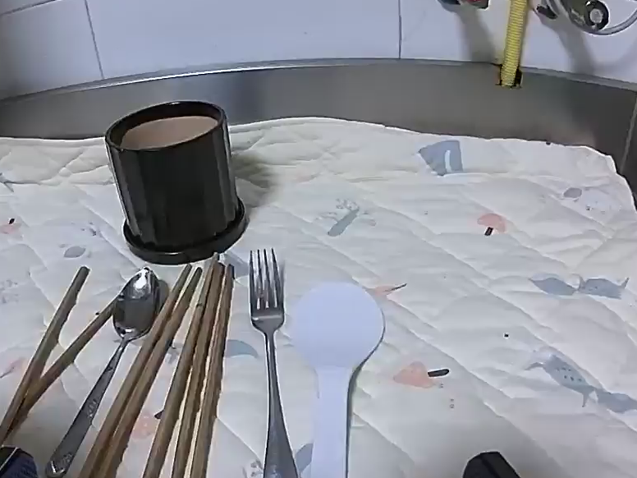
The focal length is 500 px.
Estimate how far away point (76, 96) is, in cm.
51.4
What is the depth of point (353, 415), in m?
0.302
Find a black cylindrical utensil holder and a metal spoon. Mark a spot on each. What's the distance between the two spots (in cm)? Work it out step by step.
Black cylindrical utensil holder: at (168, 151), depth ≈ 36.9 cm
Metal spoon: at (141, 296), depth ≈ 38.1 cm
Offset in the image plane ≈ 11.2 cm
Depth offset = 38.1 - 36.9 = 1.2 cm
Total distance = √(offset in the image plane² + depth offset²) = √(11.2² + 1.2²) = 11.3 cm
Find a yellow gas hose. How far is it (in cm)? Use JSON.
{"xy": [520, 3], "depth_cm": 40.1}
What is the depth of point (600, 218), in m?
0.402
